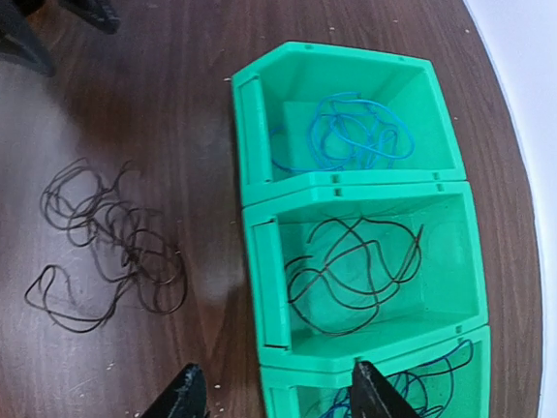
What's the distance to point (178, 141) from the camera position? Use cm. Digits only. 28.0
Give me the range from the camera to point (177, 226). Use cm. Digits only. 26.4
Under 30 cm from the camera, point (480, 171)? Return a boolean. False
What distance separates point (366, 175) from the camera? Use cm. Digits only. 22.2
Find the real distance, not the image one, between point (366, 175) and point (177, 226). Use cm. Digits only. 15.5
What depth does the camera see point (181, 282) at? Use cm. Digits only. 25.5
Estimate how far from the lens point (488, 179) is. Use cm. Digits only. 35.5
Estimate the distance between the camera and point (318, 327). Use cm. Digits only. 26.7
